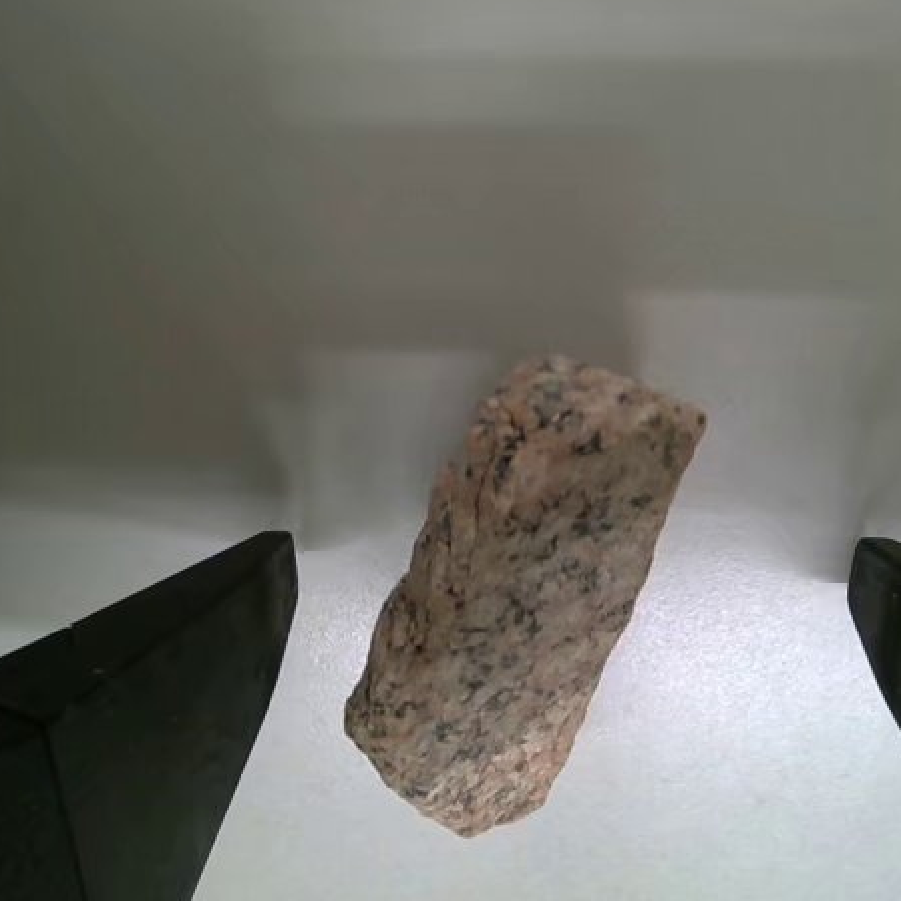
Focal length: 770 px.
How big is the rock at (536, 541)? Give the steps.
Actual span ≈ 5.6 cm
Edge pixels: (421, 812), (608, 372)
Apparent span = √((608 - 421)² + (812 - 372)²) = 478 px
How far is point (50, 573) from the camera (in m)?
0.116
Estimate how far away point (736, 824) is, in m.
0.126
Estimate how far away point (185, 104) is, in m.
0.095
